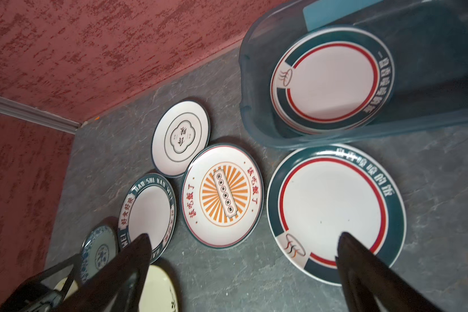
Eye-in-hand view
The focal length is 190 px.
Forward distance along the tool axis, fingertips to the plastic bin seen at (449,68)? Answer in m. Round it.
about 0.22 m
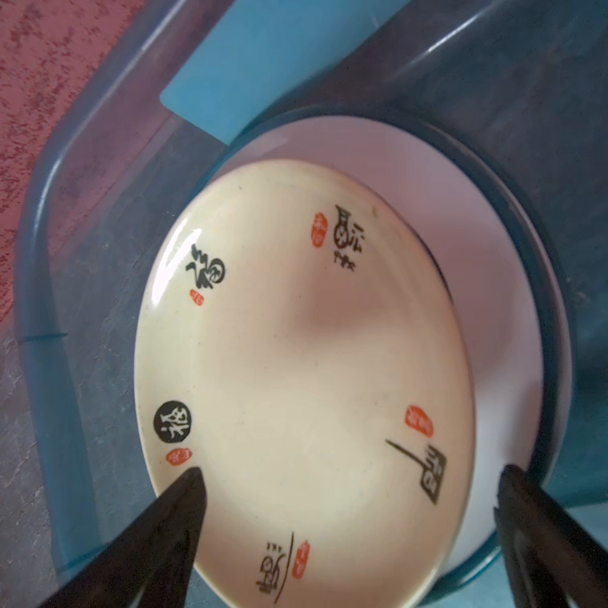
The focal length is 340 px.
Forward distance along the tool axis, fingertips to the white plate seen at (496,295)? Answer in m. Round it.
about 0.03 m
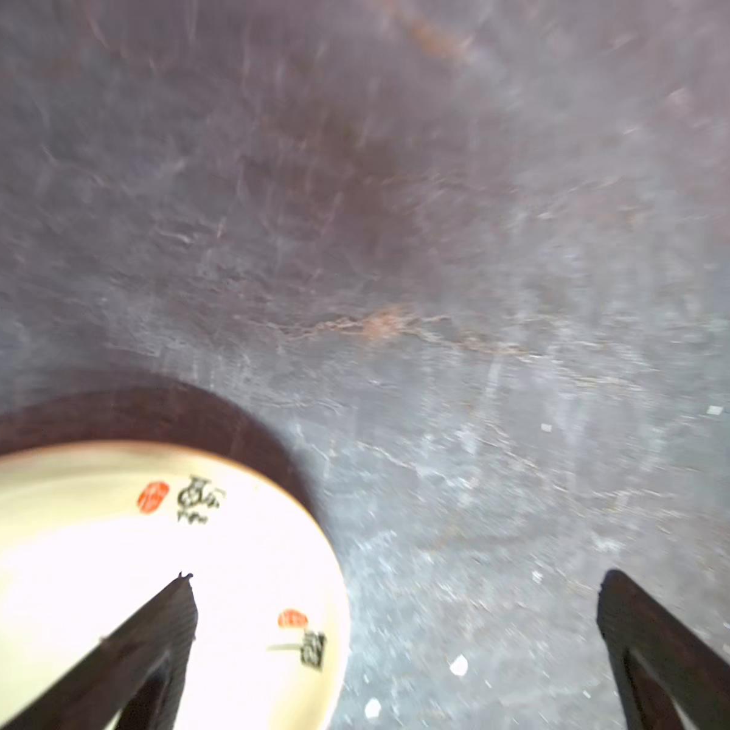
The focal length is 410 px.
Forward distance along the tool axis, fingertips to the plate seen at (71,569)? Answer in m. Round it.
about 0.02 m
